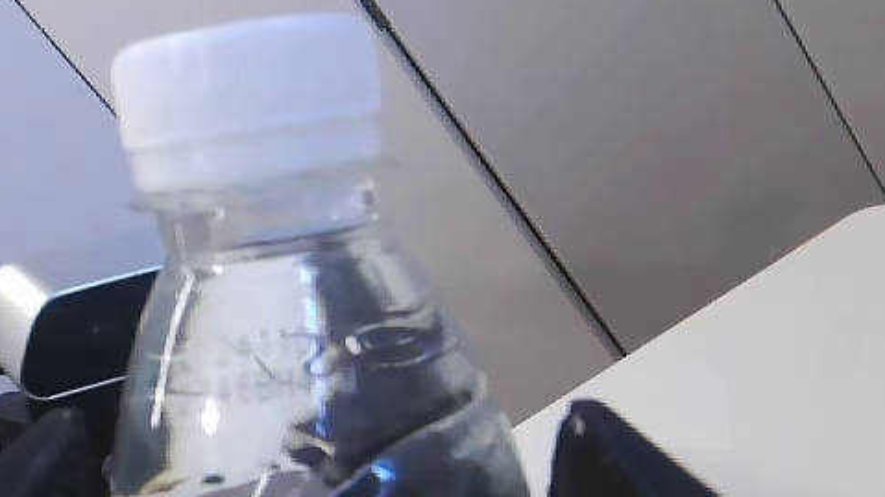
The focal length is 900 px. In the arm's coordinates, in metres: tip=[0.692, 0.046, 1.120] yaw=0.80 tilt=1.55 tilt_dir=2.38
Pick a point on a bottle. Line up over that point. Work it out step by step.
Bottle: pixel (287, 388)
Where the gripper would land: (317, 430)
Offset right in the image ≈ 0.007 m (measured in the arm's xy plane; from this camera angle, the point appears left of the landing spot)
Offset up in the image ≈ -0.016 m (measured in the arm's xy plane; from this camera angle, the point appears above the landing spot)
Image right, in the arm's axes = (cos(yaw), sin(yaw)) = (cos(0.80), sin(0.80)) = (0.697, 0.717)
Image up, in the arm's axes = (-sin(yaw), cos(yaw)) = (-0.717, 0.697)
Move = offset right × image right + offset up × image up = 0.007 × (0.697, 0.717) + (-0.016) × (-0.717, 0.697) = (0.016, -0.006) m
Target = tip + move = (0.692, 0.046) + (0.016, -0.006) = (0.708, 0.040) m
Length of the move = √(0.016² + (-0.006)²) = 0.017 m
Already lined up (within 0.02 m)? 0.017 < 0.02, so yes
